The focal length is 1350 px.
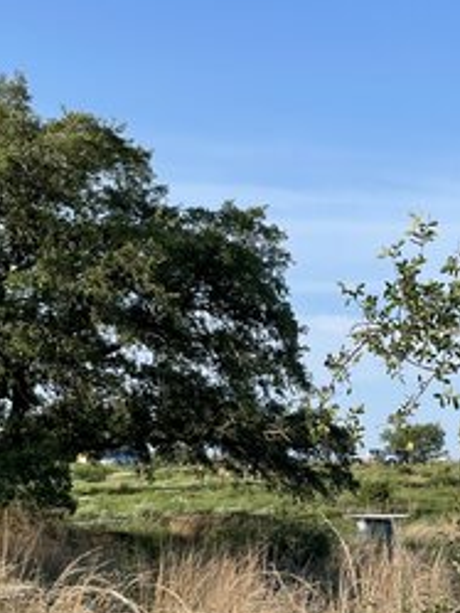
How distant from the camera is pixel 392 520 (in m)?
13.6

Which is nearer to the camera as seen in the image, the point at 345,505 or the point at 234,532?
the point at 234,532

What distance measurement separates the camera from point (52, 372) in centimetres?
2067

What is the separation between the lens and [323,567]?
49.3ft

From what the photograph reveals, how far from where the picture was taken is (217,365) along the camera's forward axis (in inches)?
871

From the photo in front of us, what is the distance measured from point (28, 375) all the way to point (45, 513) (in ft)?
8.29

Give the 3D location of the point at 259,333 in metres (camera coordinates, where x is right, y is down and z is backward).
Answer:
(0.50, 0.46, -22.84)

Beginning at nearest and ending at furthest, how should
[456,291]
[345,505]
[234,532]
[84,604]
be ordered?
[456,291]
[84,604]
[234,532]
[345,505]

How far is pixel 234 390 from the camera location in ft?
71.9

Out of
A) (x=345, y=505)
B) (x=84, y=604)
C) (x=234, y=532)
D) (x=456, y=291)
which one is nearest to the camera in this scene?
(x=456, y=291)

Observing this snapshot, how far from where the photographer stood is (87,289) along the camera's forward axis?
66.3 ft

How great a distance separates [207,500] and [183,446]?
1436cm

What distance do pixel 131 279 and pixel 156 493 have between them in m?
19.2

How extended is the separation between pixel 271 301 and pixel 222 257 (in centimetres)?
126

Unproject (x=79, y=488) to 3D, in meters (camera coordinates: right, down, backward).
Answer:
(-4.44, 5.41, -40.26)

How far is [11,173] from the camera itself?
821 inches

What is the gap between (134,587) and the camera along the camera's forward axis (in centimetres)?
1088

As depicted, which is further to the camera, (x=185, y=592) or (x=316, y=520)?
(x=316, y=520)

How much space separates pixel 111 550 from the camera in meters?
14.9

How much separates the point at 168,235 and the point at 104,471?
2655 cm

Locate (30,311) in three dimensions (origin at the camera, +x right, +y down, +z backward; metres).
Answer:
(-2.94, 0.09, -20.43)

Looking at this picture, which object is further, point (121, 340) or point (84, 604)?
point (121, 340)

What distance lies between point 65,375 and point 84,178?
3.27m
